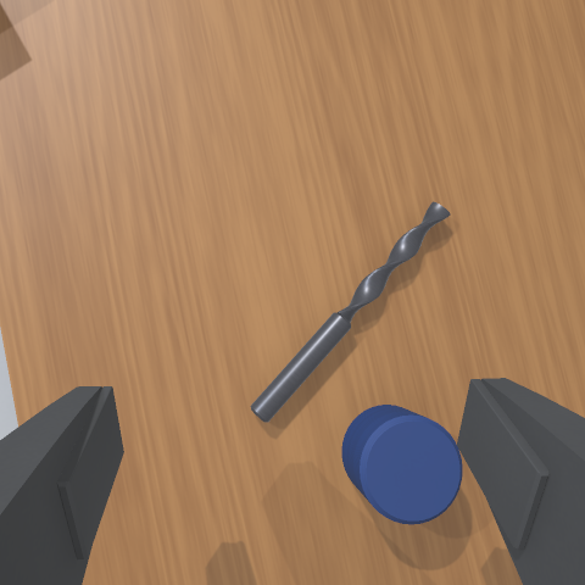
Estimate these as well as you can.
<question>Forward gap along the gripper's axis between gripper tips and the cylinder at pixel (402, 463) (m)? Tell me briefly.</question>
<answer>That'd be 0.014 meters.</answer>
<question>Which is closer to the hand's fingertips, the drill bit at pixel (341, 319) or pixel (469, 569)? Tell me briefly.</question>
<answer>It's the drill bit at pixel (341, 319) that's closer.</answer>
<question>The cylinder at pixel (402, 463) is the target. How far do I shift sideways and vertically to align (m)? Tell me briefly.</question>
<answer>It needs 0.030 meters right and 0.028 meters down.</answer>
